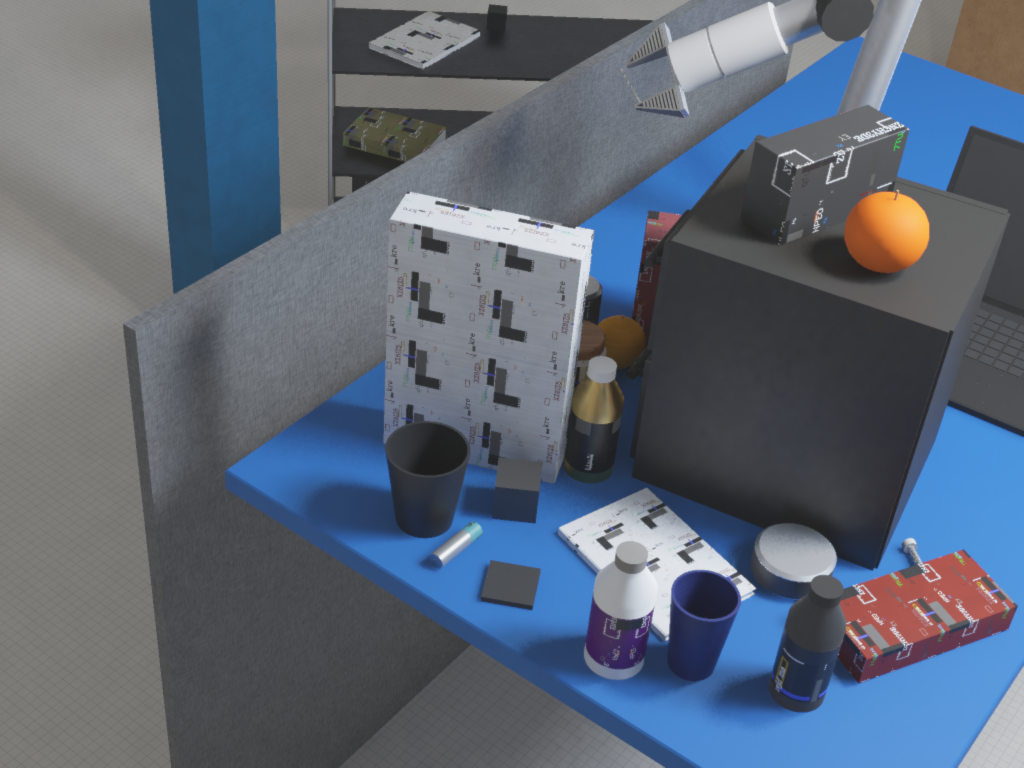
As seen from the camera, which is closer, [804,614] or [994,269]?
[804,614]

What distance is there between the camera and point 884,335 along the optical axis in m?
1.43

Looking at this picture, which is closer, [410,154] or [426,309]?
[426,309]

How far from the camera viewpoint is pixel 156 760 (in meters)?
2.47

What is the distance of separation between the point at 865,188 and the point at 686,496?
0.39 meters

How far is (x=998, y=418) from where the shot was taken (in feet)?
5.89

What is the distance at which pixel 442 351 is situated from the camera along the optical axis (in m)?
1.59

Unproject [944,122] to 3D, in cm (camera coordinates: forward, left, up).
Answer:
(239.6, -68.9, 41.6)

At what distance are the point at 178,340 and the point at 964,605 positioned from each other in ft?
2.89

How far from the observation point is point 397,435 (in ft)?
5.13

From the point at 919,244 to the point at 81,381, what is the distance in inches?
86.86

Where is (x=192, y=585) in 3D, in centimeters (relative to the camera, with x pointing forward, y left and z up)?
(189.7, 40.3, -25.4)

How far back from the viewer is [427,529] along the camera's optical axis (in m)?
1.57

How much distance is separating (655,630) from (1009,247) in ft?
2.62

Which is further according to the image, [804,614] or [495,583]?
[495,583]

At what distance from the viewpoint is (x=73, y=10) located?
14.961 ft

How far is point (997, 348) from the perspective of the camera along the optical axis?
1.90 m
